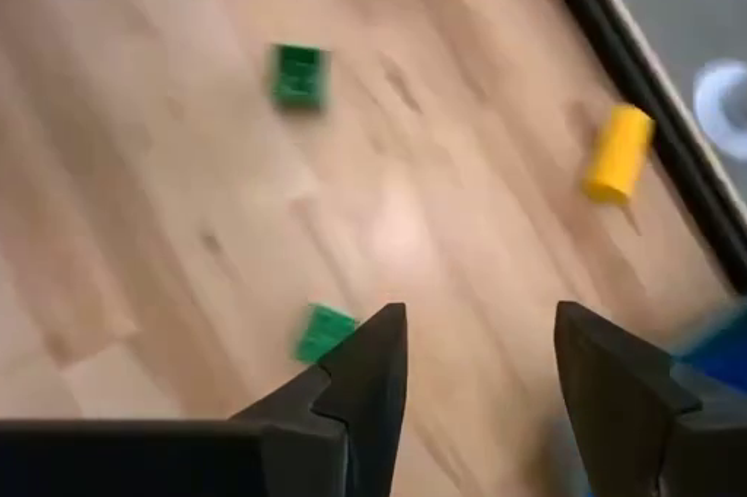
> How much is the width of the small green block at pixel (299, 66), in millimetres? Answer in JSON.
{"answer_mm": 31}
